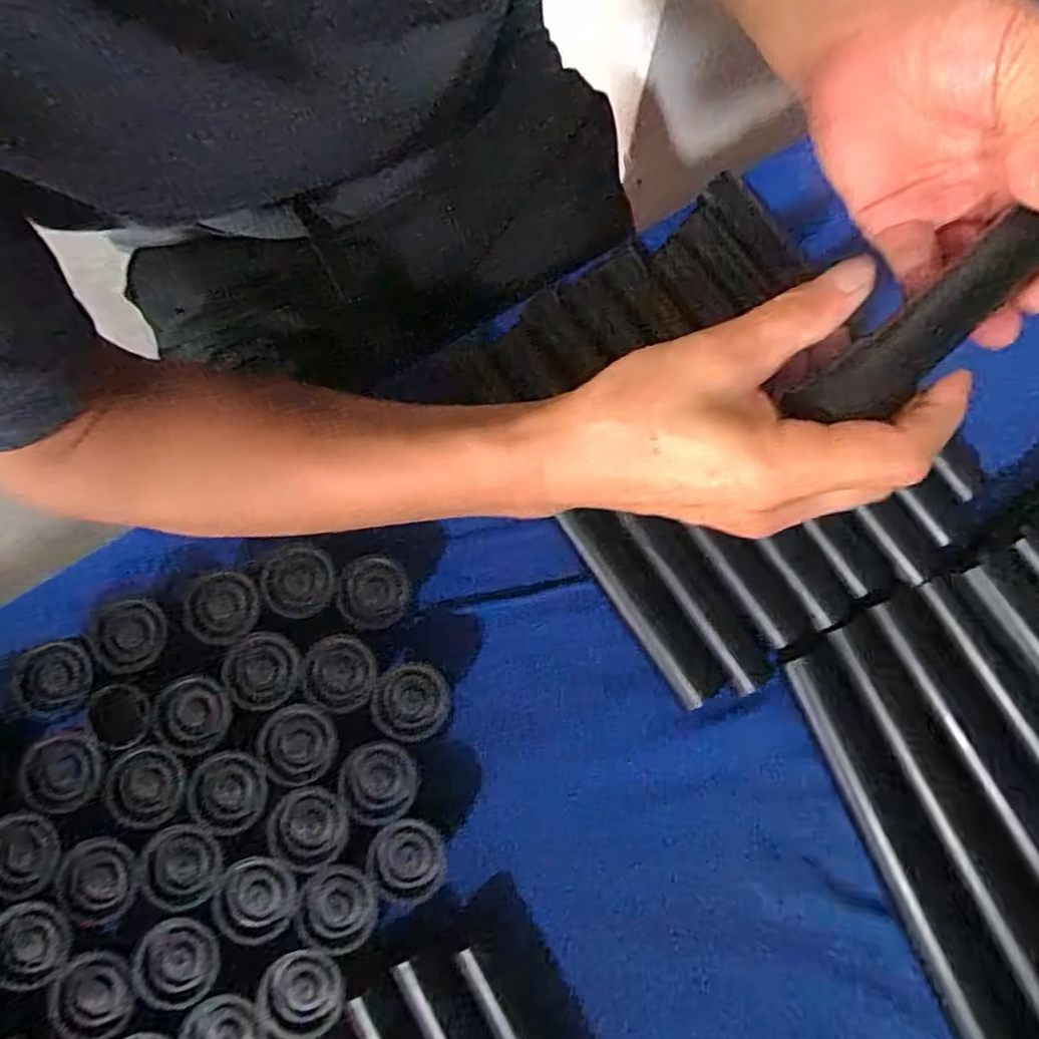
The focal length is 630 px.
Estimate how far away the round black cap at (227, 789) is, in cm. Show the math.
Endpoints: (227, 751), (227, 836)
Actual size ~ 3.8 cm
Size in the image = 836 - 751 = 85 px
Depth = focal length * actual size / size in the image = 630 * 3.8 / 85 = 28.2 cm
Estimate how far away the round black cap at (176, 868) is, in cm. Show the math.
Endpoints: (181, 824), (181, 911)
Actual size ~ 3.8 cm
Size in the image = 911 - 824 = 87 px
Depth = focal length * actual size / size in the image = 630 * 3.8 / 87 = 27.5 cm
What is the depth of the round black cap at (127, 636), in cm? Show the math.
Endpoints: (86, 636), (168, 636)
Actual size ~ 3.7 cm
Size in the image = 168 - 86 = 82 px
Depth = focal length * actual size / size in the image = 630 * 3.7 / 82 = 28.4 cm
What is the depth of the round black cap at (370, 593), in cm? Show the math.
Endpoints: (337, 593), (412, 593)
Actual size ~ 3.6 cm
Size in the image = 412 - 337 = 75 px
Depth = focal length * actual size / size in the image = 630 * 3.6 / 75 = 30.2 cm
